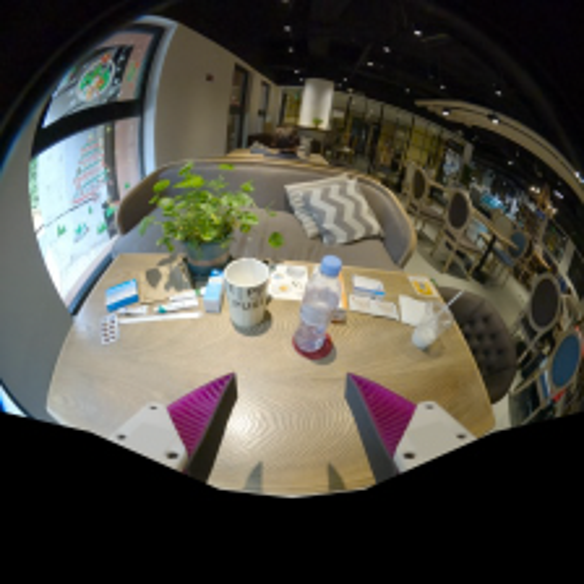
[request] What's the as-the-crow-flies distance from the white cup at (243, 298) to the leafy green potted plant at (204, 217)? A rough figure will do.
[reply] It's about 22 cm.
[request] Quick check: the white cup at (243, 298) wider than 2.9 cm?
[reply] yes
[request] What's the camera depth reading for the leafy green potted plant at (204, 217)? A rough figure will do.
[reply] I'd estimate 48 cm.
[request] Sanity check: how long is the white cup at (243, 298) really? A rough figure will do.
[reply] I'd say 15 cm.
[request] Estimate, in the real 3D scene, the distance from the zigzag-patterned cushion at (342, 215) to the red coaster at (327, 345). A rough figure will do.
[reply] Close to 96 cm.
